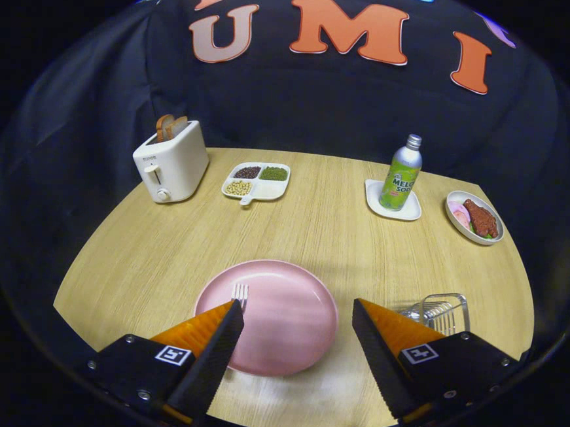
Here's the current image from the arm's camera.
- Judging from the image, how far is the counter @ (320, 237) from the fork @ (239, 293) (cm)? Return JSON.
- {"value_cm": 19.0}
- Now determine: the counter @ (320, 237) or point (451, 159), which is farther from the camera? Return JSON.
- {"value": "point (451, 159)"}
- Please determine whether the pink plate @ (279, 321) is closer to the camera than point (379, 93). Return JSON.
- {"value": true}
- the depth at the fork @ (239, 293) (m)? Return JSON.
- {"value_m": 0.304}
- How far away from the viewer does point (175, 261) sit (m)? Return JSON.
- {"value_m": 0.356}
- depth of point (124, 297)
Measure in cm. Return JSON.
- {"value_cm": 27.8}
